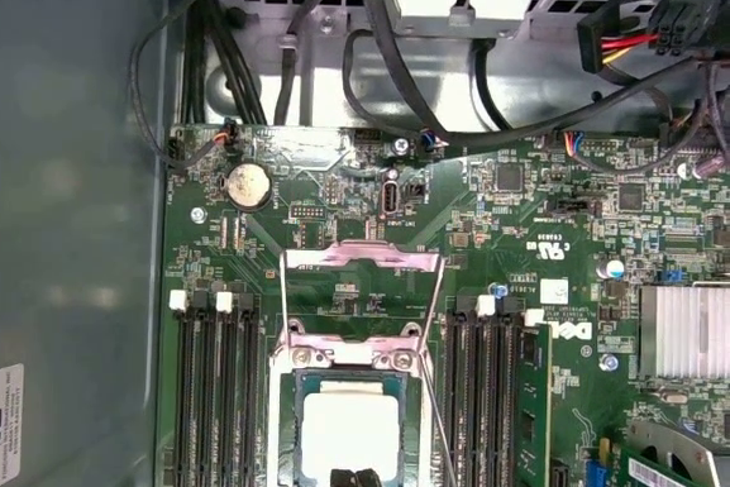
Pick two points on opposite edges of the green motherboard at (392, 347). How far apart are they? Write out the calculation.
Real size ≈ 22.6 cm
Endpoints: (160, 341), (640, 355)
Apparent size = sqrt((640 - 160)^2 + (355 - 341)^2) = 480 px
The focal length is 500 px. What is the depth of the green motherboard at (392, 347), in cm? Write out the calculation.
Distance = focal length * real size / apparent size = 500 * 22.6 / 480 = 23.5 cm
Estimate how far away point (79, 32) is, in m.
0.156
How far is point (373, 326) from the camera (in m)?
0.235
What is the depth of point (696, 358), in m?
0.223
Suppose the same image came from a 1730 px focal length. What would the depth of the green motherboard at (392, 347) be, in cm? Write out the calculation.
Distance = focal length * real size / apparent size = 1730 * 22.6 / 480 = 81.5 cm
